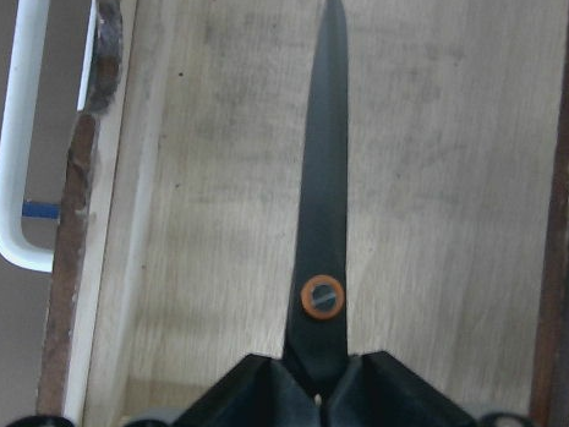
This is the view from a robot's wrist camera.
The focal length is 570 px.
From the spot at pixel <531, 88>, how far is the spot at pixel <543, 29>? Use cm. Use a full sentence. The spot at pixel <543, 29> lies at a distance from the spot at pixel <531, 88> of about 2.8 centimeters.
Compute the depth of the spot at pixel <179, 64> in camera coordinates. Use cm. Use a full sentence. From where the picture was taken, the spot at pixel <179, 64> is about 25.3 centimeters away.
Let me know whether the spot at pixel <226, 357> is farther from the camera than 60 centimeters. no
